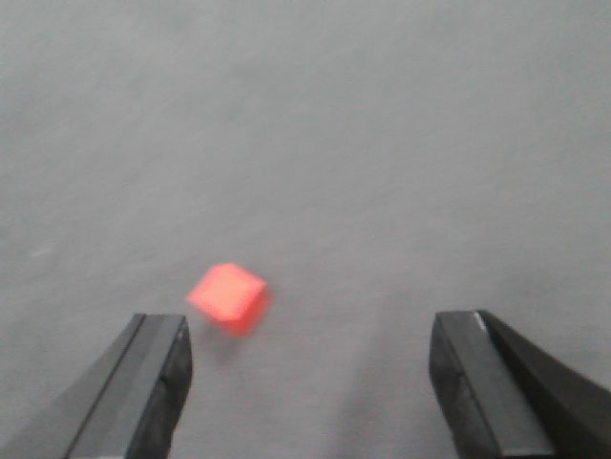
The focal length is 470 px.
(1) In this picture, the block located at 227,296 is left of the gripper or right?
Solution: Left.
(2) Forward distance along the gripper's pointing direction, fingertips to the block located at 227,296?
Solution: About 196 millimeters, forward only.
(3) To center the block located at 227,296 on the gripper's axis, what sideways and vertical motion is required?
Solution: Move 54 millimeters left and 108 millimeters down.
